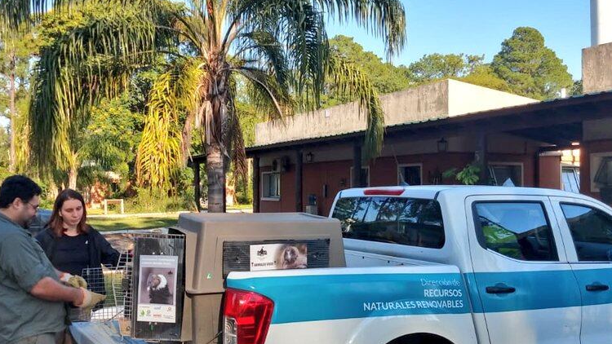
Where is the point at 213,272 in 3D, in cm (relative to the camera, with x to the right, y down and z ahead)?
(-50, 54, 311)

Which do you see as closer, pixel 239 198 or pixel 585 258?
pixel 585 258

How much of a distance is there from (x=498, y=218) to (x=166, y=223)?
2292 centimetres

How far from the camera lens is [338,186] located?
17507 mm

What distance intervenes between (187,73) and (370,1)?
3192 millimetres

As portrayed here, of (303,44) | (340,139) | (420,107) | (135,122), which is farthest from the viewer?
(135,122)

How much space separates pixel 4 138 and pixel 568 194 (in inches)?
3081

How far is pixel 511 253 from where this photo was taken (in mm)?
3965

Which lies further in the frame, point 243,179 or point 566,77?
point 566,77

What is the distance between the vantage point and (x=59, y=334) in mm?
3364

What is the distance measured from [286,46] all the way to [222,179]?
2313mm

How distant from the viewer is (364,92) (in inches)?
403

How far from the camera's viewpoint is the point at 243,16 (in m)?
9.63

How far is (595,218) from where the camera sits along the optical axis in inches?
175

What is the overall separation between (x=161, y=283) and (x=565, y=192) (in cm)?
290

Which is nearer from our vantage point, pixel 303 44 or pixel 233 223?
pixel 233 223

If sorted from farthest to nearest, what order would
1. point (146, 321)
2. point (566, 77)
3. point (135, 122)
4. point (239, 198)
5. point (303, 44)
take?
point (566, 77) → point (239, 198) → point (135, 122) → point (303, 44) → point (146, 321)

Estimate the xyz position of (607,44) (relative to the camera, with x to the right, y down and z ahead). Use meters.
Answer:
(7.24, -3.07, 14.64)

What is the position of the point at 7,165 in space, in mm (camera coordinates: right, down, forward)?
(-23680, -492, 45043)

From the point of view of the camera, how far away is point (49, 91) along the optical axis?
813cm

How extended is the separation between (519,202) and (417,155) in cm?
1085

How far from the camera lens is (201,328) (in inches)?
121

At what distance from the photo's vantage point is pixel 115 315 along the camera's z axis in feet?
12.2
